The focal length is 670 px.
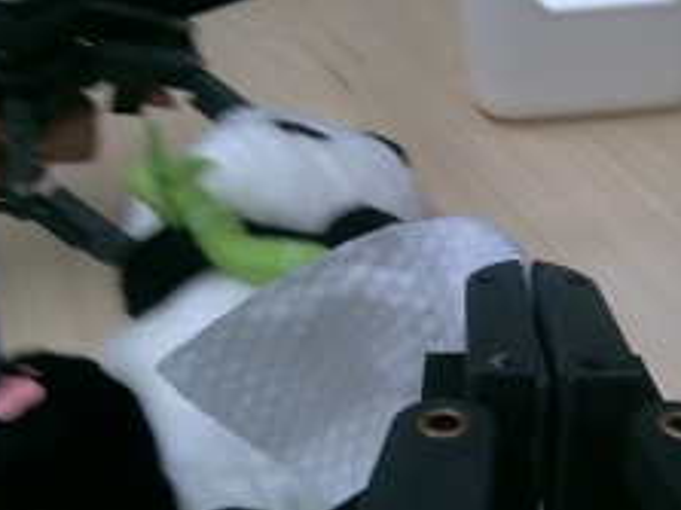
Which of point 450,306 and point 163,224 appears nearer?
point 450,306

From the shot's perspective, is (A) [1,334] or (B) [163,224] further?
(A) [1,334]

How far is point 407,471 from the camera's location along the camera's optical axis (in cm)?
6.2

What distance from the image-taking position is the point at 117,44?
34.6 cm

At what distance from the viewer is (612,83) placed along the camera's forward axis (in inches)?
16.06

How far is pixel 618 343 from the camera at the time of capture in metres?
0.077

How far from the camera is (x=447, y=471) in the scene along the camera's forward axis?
6.1 centimetres

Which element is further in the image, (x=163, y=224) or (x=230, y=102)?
(x=230, y=102)

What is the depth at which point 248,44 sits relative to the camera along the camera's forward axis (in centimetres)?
59.0

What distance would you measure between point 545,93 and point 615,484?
38.5cm

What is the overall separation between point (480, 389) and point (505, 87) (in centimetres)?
38.2

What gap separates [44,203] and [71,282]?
0.130 meters

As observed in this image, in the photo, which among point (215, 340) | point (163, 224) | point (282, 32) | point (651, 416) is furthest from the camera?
point (282, 32)

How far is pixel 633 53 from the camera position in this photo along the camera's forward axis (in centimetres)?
38.9

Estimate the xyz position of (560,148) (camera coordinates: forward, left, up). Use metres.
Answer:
(0.421, -0.145, 0.071)

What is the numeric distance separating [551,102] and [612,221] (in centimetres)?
10.1

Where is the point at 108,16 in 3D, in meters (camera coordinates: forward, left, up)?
(0.344, 0.109, 0.114)

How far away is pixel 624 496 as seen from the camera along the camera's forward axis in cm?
7.1

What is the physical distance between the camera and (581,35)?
1.256ft

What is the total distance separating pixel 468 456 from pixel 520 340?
0.072 feet

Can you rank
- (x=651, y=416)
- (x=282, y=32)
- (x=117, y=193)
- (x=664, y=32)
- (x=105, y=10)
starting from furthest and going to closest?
(x=282, y=32) > (x=117, y=193) > (x=664, y=32) > (x=105, y=10) > (x=651, y=416)

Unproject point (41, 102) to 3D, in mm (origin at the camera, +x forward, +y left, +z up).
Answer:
(325, 131, 68)

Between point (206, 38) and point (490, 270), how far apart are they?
0.556 m
